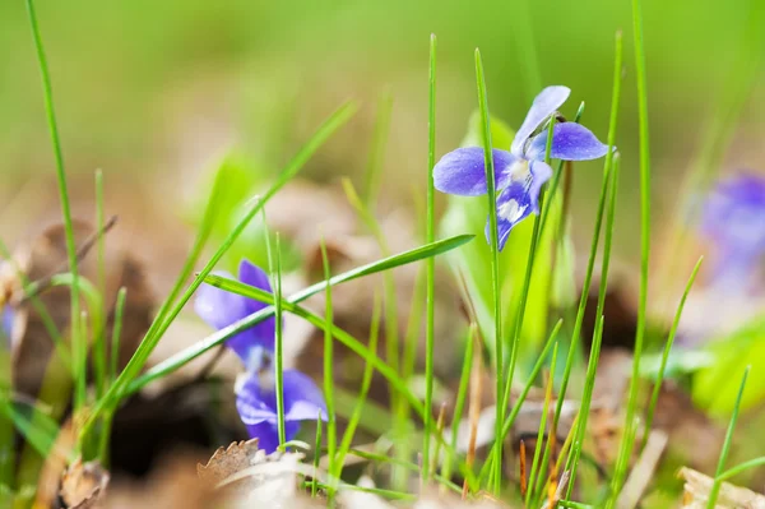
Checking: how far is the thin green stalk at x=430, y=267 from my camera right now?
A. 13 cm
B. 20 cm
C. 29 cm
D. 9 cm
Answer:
A. 13 cm
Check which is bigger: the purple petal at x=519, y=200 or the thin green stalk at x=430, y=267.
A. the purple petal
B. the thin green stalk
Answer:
B. the thin green stalk
